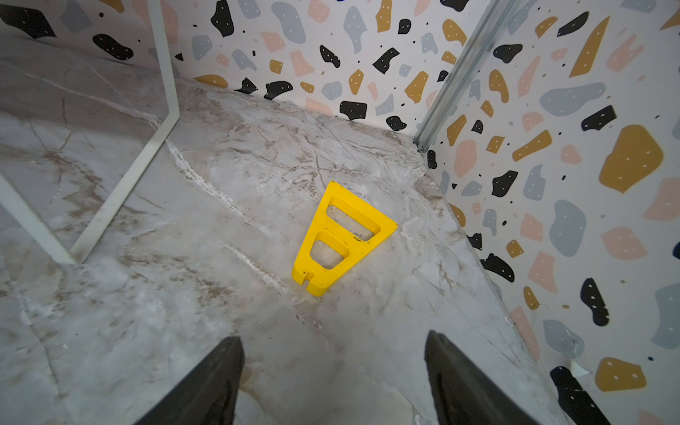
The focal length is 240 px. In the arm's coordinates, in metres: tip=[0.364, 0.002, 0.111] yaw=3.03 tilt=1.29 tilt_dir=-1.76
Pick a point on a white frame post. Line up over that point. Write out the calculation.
White frame post: at (53, 248)
Going straight down, the gripper lands at: (296, 400)
Offset right in the picture: about -0.171 m
Offset up in the picture: about 0.059 m
Picture right, in the arm's axes = (cos(yaw), sin(yaw)) = (cos(3.03), sin(3.03)) = (-0.994, 0.111)
Picture up, in the arm's axes = (-sin(yaw), cos(yaw)) = (-0.111, -0.994)
Move = offset right * picture right + offset up * picture up = -0.171 * (-0.994, 0.111) + 0.059 * (-0.111, -0.994) = (0.163, -0.078) m
Goal = tip + move = (0.364, 0.002) + (0.163, -0.078) = (0.527, -0.076) m
Length of the move = sqrt(0.163^2 + (-0.078)^2) = 0.181 m
Lined up before the move (within 0.02 m)? 0.181 >= 0.02, so no
